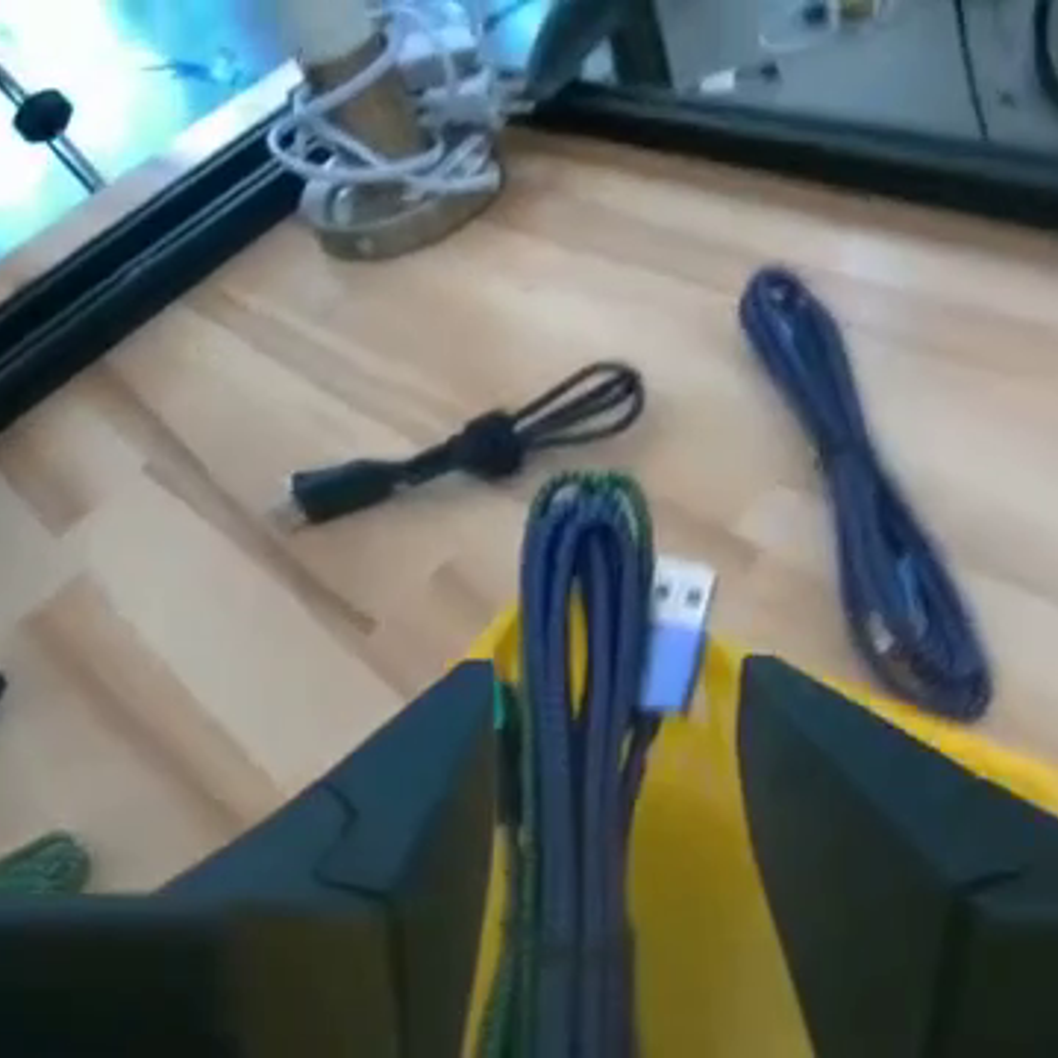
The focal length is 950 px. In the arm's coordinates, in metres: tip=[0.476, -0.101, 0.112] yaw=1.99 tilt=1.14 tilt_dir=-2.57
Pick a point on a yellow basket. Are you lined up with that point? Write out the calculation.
Yellow basket: pixel (721, 1009)
Where the gripper would land if it went straight down: (772, 1007)
Offset right in the image ≈ -0.010 m
Offset up in the image ≈ 0.001 m
Image right, in the arm's axes = (cos(yaw), sin(yaw)) = (cos(1.99), sin(1.99)) = (-0.407, 0.913)
Image up, in the arm's axes = (-sin(yaw), cos(yaw)) = (-0.913, -0.407)
Move = offset right × image right + offset up × image up = -0.010 × (-0.407, 0.913) + 0.001 × (-0.913, -0.407) = (0.003, -0.010) m
Target = tip + move = (0.476, -0.101) + (0.003, -0.010) = (0.479, -0.111) m
Length of the move = √(0.003² + (-0.010)²) = 0.010 m
Lined up (within 0.02 m)? 0.010 < 0.02, so yes
